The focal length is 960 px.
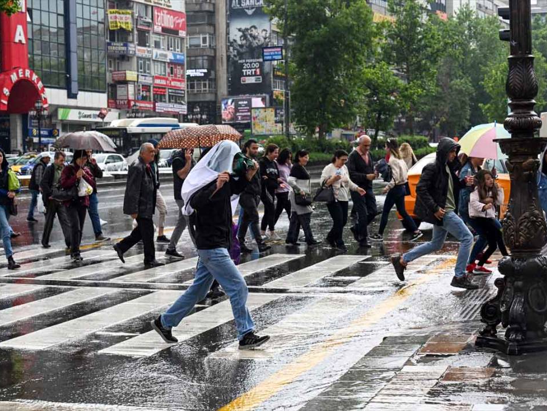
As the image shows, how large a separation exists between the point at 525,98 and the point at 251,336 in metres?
2.95

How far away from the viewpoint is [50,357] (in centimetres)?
801

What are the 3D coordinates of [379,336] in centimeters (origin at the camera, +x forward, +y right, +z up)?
(841, 93, -114)

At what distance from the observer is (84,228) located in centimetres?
1878

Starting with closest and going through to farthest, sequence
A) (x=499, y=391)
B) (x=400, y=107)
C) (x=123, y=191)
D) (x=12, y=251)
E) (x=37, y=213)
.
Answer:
(x=499, y=391)
(x=12, y=251)
(x=37, y=213)
(x=123, y=191)
(x=400, y=107)

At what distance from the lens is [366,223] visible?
1603cm

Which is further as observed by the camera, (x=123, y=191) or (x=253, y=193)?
(x=123, y=191)

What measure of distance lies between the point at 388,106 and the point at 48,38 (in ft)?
89.7

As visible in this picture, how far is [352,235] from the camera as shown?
17791mm

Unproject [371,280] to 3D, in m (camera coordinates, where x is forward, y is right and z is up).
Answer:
(11.93, 1.22, -0.93)

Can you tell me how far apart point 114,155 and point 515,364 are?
42.7 m

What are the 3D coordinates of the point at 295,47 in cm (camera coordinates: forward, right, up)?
(5378, 126, 886)

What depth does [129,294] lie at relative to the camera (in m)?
11.2

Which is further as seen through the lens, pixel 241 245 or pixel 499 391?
pixel 241 245

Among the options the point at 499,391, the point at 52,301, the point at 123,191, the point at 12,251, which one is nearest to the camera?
the point at 499,391

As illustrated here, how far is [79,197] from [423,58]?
56.1 metres

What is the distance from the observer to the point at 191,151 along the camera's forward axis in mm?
14872

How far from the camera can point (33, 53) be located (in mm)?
71383

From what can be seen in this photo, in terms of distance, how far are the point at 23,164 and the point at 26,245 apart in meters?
29.0

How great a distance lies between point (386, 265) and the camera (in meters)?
13.4

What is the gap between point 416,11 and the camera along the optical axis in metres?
68.3

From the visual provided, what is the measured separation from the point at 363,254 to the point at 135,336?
21.6ft

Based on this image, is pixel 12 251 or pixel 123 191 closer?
pixel 12 251
